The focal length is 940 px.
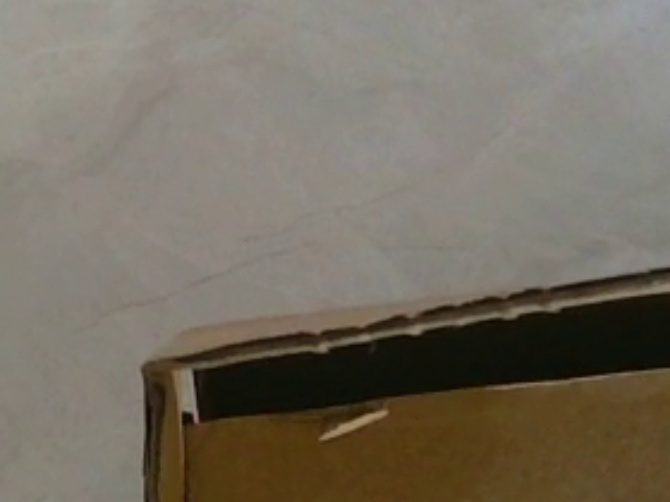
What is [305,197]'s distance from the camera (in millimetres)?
284

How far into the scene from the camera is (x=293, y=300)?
0.891 ft

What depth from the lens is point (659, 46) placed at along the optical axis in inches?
12.65

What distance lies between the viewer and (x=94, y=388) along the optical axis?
0.25m

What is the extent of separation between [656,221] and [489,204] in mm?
50

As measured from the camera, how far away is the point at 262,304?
26.9 cm

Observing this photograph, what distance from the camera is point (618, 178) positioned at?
0.30 meters

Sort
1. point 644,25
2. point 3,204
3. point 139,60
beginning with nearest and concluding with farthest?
point 3,204 < point 139,60 < point 644,25

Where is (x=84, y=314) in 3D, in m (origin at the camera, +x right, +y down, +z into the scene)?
(-0.071, 0.018, 0.260)

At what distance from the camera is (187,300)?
0.874 feet

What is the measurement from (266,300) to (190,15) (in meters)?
0.10

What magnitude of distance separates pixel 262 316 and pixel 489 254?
70 mm

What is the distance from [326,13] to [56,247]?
4.62 inches

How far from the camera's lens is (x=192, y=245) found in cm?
27.3

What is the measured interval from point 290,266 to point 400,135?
0.06m

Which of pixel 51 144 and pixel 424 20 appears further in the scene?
pixel 424 20

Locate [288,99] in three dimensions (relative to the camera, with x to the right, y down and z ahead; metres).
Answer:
(-0.015, -0.047, 0.295)

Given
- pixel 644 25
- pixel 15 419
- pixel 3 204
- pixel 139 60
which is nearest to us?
pixel 15 419

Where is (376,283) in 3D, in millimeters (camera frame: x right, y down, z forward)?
(11, 9, 277)

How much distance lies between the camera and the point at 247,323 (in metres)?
0.26

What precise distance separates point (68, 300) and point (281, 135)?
0.270 feet

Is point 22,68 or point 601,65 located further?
point 601,65
